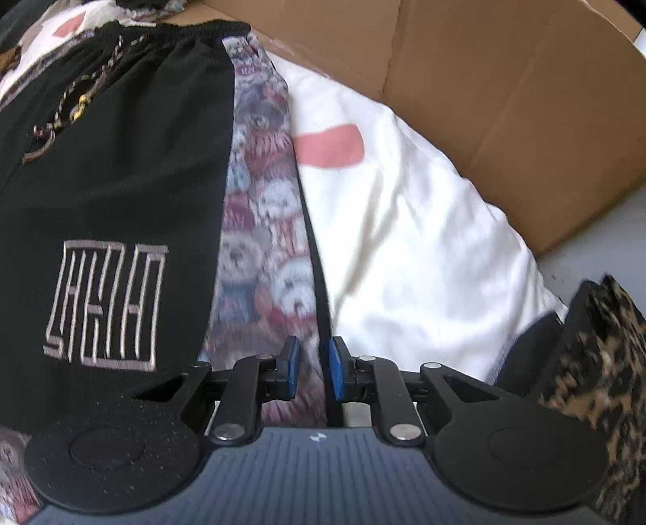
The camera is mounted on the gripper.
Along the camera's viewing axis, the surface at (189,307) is 0.15 m out.
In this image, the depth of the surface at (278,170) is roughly 0.20 m.
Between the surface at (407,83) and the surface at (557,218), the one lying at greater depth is the surface at (407,83).
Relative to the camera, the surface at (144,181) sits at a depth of 0.18 m.
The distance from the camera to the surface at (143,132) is 0.19 m.
